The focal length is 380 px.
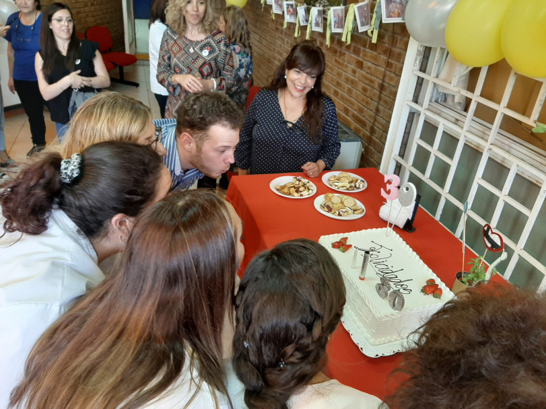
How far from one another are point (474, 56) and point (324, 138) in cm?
94

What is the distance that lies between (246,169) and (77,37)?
173cm

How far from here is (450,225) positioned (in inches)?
86.0

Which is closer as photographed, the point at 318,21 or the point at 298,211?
the point at 298,211

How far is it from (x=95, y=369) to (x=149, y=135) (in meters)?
0.99

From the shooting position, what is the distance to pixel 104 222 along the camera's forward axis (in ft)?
3.80

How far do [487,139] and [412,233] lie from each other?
23.9 inches

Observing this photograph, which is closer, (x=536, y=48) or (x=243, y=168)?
(x=536, y=48)

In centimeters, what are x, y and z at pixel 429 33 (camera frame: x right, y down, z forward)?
(74, -81, 182)

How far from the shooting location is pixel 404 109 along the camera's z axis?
234 cm

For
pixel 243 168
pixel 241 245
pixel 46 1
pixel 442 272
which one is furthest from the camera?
pixel 46 1

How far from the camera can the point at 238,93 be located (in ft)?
10.6

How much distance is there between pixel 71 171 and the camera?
112 cm

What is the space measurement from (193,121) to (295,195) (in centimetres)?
61

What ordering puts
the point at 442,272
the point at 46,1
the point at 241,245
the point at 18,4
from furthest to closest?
the point at 46,1 → the point at 18,4 → the point at 442,272 → the point at 241,245

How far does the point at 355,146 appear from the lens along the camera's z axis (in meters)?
2.81

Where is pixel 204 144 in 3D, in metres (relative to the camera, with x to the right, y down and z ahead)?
(-0.32, -0.28, 1.79)

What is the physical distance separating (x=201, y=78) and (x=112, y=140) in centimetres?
159

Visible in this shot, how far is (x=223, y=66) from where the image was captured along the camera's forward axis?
2.85 m

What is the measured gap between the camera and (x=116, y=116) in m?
1.48

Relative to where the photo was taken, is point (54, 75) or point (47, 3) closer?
point (54, 75)

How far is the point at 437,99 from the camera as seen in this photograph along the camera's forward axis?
7.23 feet

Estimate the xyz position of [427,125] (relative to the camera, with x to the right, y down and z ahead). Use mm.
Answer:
(928, -474, 2301)
